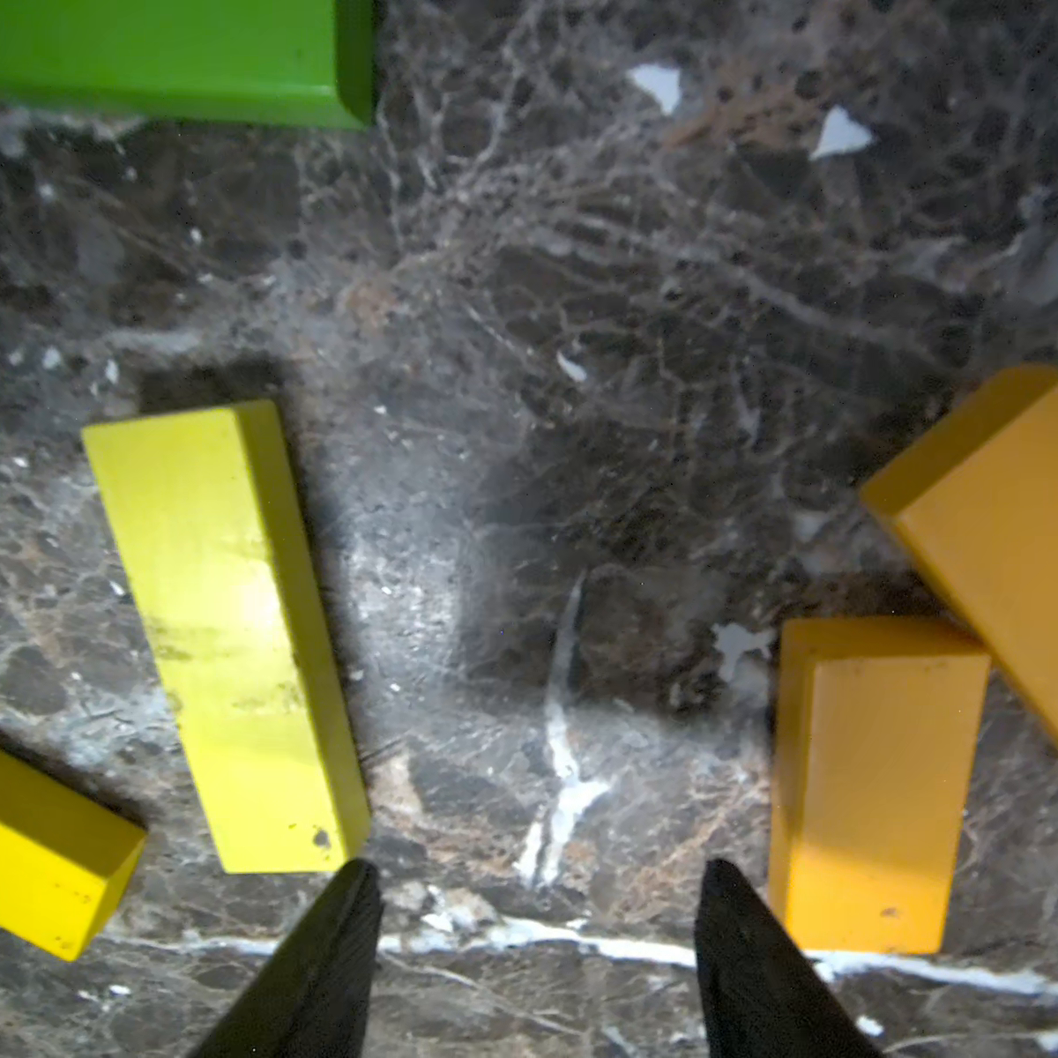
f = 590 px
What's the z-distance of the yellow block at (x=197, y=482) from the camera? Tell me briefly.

Roughly 9.9 centimetres from the viewpoint.

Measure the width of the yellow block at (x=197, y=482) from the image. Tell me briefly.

3.1 centimetres, roughly.

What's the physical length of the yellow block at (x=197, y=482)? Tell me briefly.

I'd guess 8.8 centimetres.

